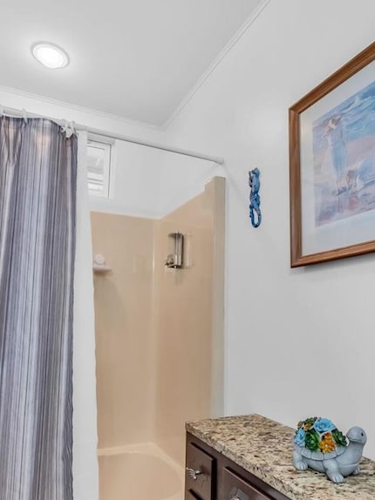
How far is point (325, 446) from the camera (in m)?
0.906
